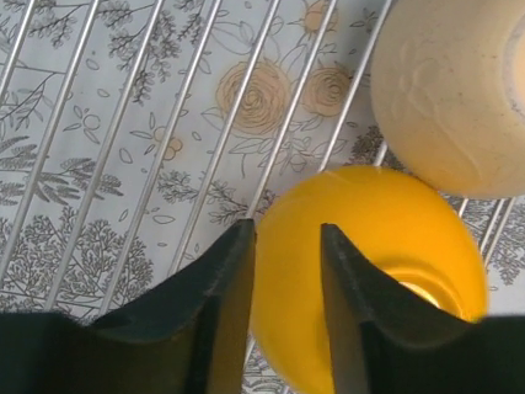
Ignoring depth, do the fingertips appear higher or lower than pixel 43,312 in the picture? higher
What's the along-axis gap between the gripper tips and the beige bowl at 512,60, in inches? 2 in
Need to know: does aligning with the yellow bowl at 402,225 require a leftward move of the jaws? no
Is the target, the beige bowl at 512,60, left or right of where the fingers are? right
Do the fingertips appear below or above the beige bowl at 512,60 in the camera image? below
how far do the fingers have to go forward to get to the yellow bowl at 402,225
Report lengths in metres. 0.01 m
